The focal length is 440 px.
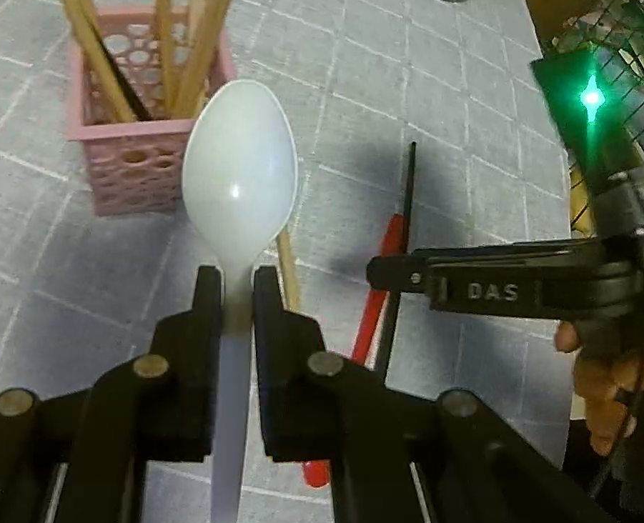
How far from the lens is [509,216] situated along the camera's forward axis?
367 millimetres

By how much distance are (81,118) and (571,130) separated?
0.637 ft

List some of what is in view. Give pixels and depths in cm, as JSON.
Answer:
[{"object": "pink basket", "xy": [154, 129], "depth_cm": 16.1}, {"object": "white spoon", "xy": [239, 167], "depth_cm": 13.6}, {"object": "red spoon", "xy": [374, 306], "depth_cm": 28.8}]

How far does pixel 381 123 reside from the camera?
0.342 metres

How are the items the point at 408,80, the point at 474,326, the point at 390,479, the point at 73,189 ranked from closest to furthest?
1. the point at 390,479
2. the point at 73,189
3. the point at 474,326
4. the point at 408,80

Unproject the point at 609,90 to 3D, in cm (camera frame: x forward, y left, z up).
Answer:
(13.1, -11.2, 5.5)

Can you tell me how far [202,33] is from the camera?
0.592ft

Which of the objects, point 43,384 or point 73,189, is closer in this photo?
point 43,384

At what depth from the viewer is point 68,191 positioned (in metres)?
0.231

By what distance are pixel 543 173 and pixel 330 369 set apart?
1.351 feet

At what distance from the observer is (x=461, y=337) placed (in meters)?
0.308

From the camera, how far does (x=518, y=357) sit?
1.063ft

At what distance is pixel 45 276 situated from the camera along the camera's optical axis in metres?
0.213

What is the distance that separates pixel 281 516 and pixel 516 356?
0.209 m

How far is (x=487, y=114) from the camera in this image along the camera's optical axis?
1.323 feet

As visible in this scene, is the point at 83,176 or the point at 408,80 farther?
the point at 408,80

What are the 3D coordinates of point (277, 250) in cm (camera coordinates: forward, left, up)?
(27.5, 2.8, 0.7)

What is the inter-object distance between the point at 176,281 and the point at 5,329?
0.105 metres
